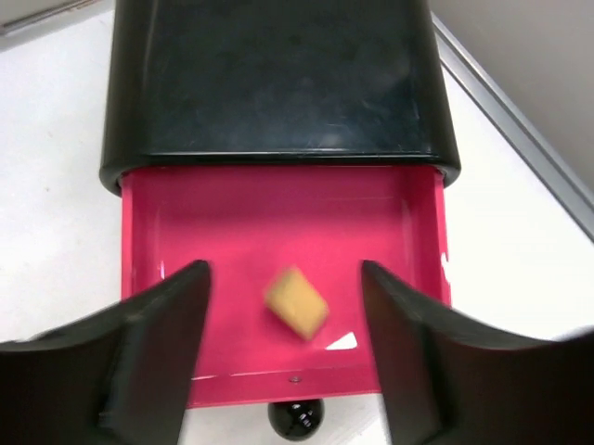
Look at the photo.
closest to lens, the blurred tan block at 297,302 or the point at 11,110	The blurred tan block at 297,302.
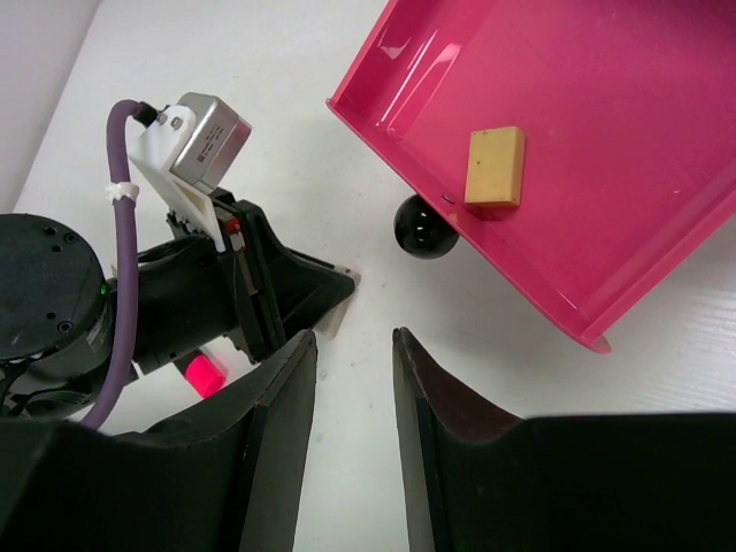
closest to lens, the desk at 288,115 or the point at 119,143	The point at 119,143.
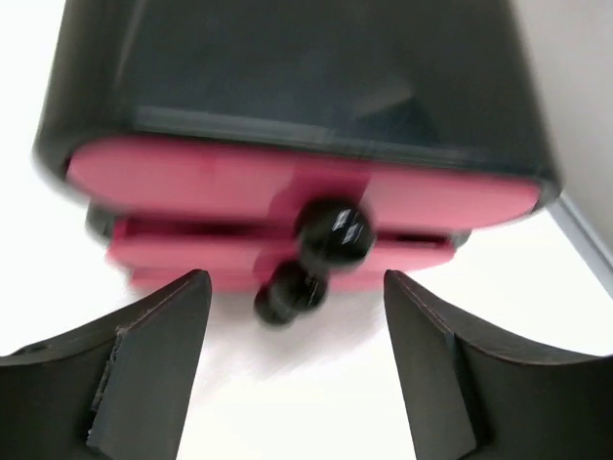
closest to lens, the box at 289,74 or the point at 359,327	The box at 289,74.
